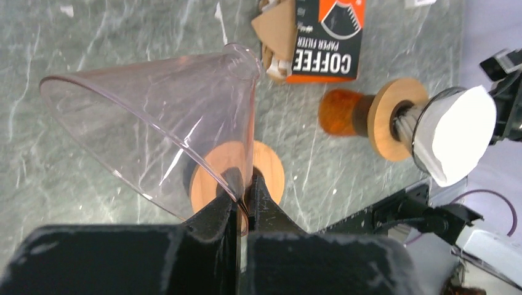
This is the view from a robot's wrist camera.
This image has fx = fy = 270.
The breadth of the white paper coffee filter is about 10.4 centimeters.
